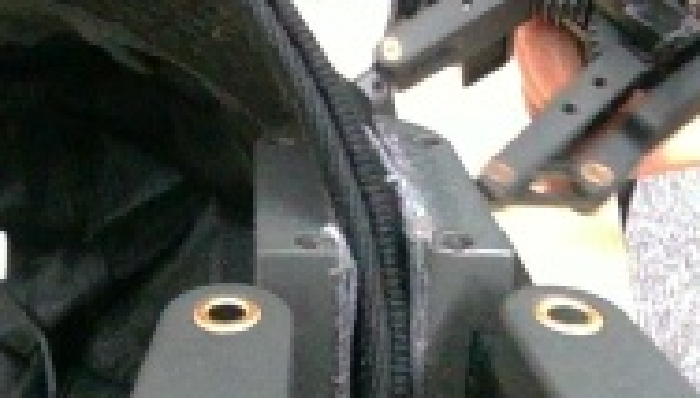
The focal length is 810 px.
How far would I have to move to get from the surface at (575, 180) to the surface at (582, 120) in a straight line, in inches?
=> 0.6 inches
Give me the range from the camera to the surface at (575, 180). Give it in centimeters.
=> 19.9 centimeters
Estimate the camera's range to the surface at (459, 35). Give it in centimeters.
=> 21.9 centimeters
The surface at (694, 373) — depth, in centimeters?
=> 105.9 centimeters
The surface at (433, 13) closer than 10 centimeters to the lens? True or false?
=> False
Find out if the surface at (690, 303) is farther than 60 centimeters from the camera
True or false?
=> True
